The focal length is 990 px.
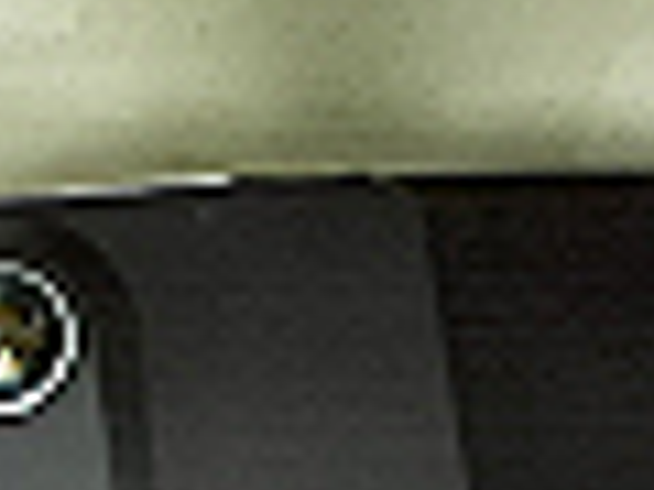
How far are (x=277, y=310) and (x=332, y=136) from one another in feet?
1.158

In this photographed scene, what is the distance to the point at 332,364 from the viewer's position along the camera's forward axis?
39.1cm

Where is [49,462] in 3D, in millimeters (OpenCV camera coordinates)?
(-99, 78, 357)

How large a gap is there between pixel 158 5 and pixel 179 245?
36.2cm

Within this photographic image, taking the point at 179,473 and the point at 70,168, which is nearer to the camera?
the point at 179,473

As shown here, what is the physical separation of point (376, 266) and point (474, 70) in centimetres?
40.5

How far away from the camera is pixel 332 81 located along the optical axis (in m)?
0.736

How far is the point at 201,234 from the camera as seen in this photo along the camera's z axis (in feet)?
1.289

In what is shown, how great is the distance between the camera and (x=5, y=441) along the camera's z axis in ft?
1.163

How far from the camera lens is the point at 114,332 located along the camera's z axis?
1.226 feet

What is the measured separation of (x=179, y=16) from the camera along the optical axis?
71.0 cm

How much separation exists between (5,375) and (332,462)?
0.123 m

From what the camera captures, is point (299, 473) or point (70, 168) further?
point (70, 168)

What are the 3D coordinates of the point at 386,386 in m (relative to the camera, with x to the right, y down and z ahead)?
(0.024, 0.057, 0.394)

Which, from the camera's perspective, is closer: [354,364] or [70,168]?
[354,364]

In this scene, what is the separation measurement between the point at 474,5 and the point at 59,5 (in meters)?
0.308

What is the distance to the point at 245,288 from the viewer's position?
392mm

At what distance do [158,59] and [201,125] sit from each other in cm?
5.2

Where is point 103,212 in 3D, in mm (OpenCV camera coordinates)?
(-84, -12, 385)

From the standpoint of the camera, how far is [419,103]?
2.477ft

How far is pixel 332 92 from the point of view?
0.735m
